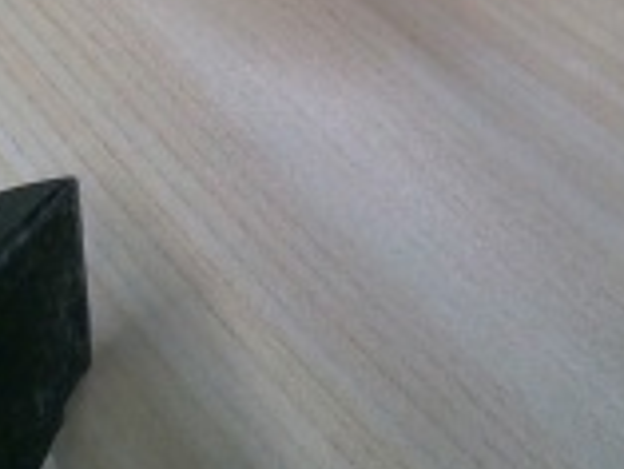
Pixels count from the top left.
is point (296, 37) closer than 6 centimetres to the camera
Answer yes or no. No
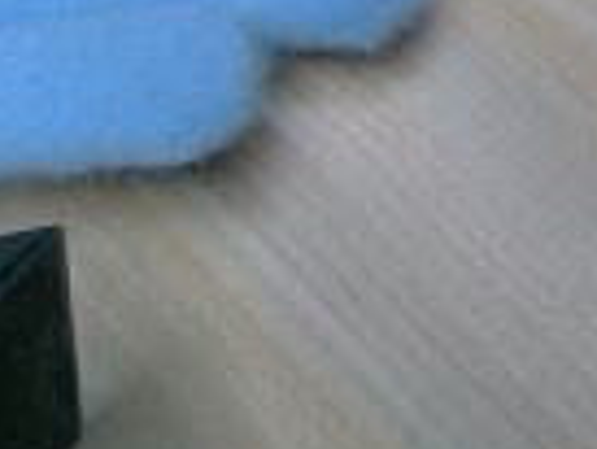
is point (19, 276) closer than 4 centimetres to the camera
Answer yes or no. No
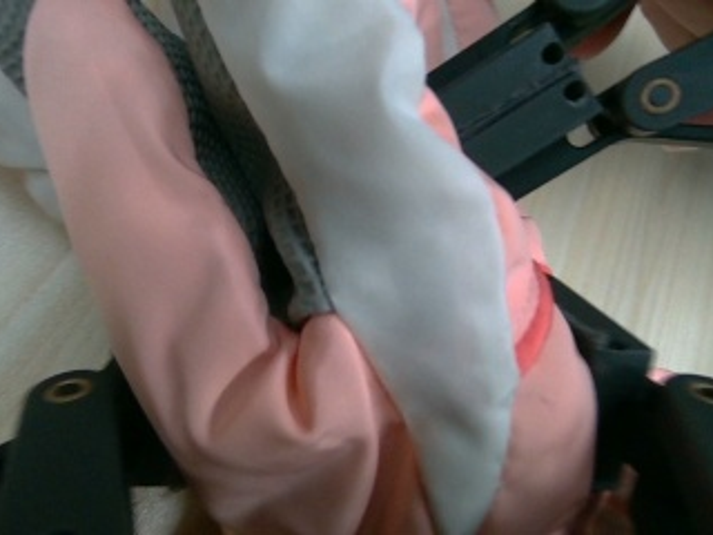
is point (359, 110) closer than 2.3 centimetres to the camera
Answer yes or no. No
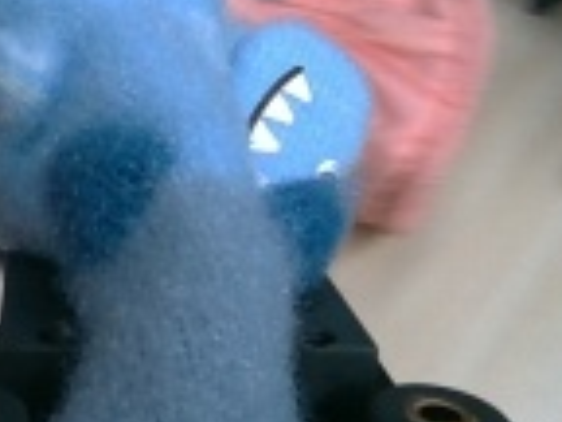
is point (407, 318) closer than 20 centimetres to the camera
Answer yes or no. No
